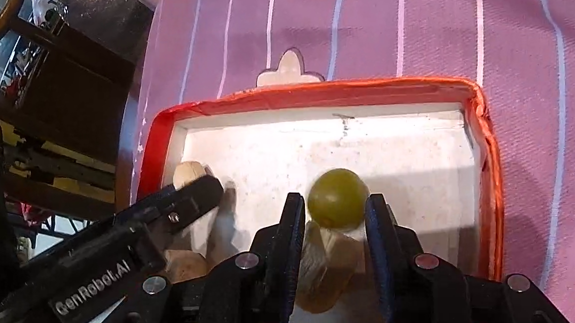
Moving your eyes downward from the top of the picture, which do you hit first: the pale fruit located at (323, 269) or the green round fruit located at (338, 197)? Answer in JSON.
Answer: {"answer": "the green round fruit"}
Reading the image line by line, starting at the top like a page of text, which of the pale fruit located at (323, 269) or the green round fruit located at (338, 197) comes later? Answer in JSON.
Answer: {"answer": "the pale fruit"}
